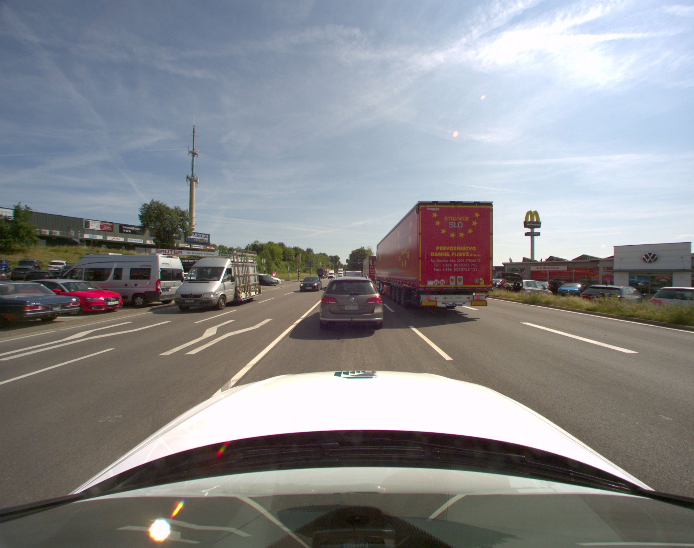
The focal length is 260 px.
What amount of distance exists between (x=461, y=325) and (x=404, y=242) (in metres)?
4.38

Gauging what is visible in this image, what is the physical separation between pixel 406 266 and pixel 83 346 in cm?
973

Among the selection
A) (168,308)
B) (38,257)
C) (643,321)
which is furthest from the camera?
(38,257)

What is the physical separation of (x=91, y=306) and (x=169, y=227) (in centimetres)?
5474

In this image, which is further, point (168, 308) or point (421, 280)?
point (168, 308)

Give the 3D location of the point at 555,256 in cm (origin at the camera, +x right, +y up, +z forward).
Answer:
(2408, 183, 3068)

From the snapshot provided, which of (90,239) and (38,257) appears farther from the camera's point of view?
(90,239)

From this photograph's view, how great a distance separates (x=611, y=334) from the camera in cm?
644

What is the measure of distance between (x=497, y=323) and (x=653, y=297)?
21.7 ft

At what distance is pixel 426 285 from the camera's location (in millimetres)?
8838

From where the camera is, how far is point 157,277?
1305cm

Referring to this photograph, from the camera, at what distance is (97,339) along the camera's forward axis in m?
6.62

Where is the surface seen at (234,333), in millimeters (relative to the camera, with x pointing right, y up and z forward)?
(-3103, -1610, 6896)

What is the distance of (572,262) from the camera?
29.8m

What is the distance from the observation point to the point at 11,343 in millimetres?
6306

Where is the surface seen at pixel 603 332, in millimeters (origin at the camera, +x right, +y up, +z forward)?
(6433, -1506, 6640)

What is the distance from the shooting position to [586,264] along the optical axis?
28.9 meters

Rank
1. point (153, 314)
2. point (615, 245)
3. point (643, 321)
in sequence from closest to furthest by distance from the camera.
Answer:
point (643, 321) → point (153, 314) → point (615, 245)

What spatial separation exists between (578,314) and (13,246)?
73259 mm

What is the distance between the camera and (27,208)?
46672 mm

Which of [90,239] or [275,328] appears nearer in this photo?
[275,328]

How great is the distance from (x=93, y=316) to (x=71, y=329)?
310cm

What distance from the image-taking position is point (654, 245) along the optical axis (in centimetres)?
2281
